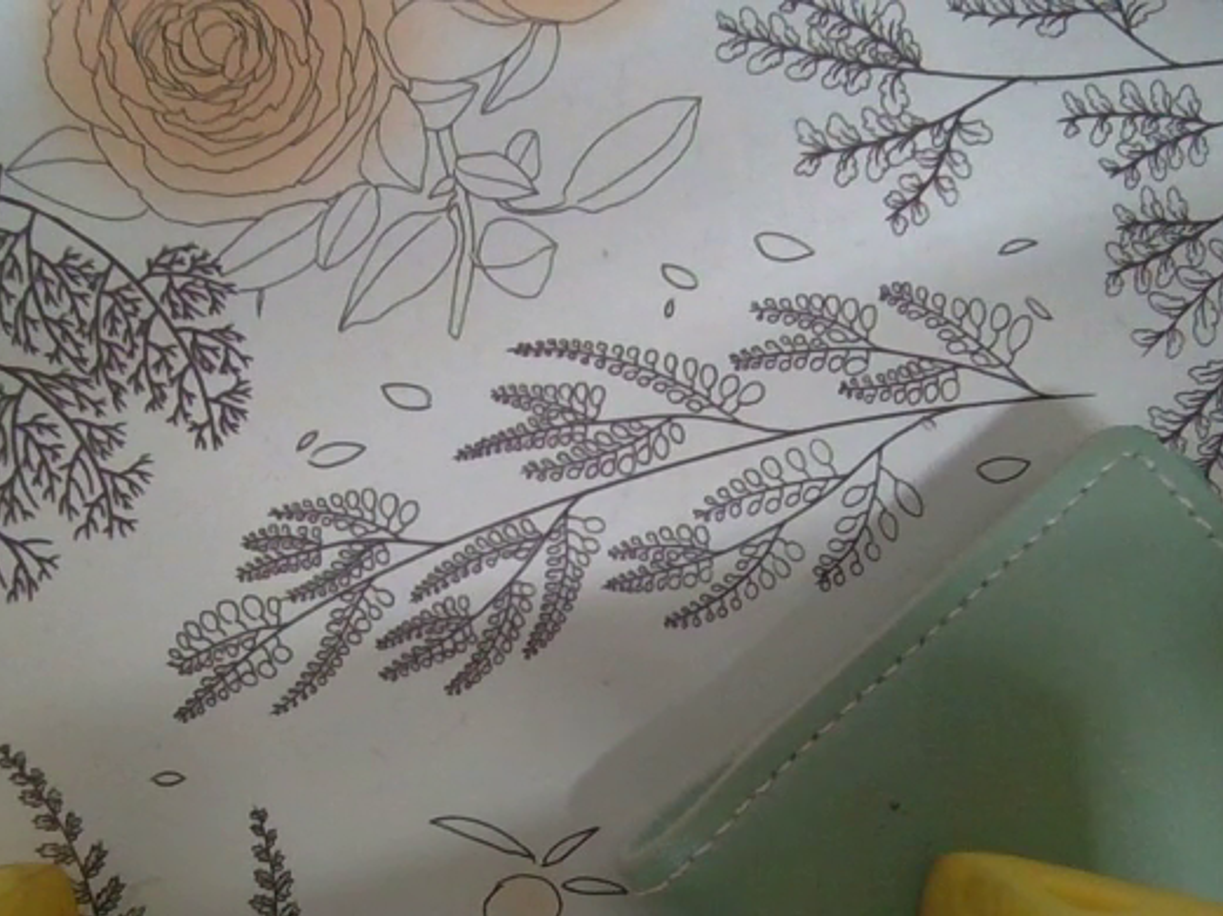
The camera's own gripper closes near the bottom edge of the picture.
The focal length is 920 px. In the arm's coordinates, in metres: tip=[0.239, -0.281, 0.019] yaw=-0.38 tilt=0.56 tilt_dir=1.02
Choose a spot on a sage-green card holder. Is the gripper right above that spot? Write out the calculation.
Sage-green card holder: pixel (1043, 710)
Going straight down, the gripper lands at: (503, 885)
Offset right in the picture ≈ 0.055 m
Offset up in the picture ≈ 0.019 m
Picture right, in the arm's axes = (cos(yaw), sin(yaw)) = (cos(-0.38), sin(-0.38)) = (0.929, -0.371)
Picture up, in the arm's axes = (-sin(yaw), cos(yaw)) = (0.371, 0.929)
Move = offset right × picture right + offset up × picture up = 0.055 × (0.929, -0.371) + 0.019 × (0.371, 0.929) = (0.058, -0.003) m
Goal = tip + move = (0.239, -0.281) + (0.058, -0.003) = (0.297, -0.284) m
Length of the move = √(0.058² + (-0.003)²) = 0.058 m
Lined up (within 0.02 m)? 0.058 ≥ 0.02, so no
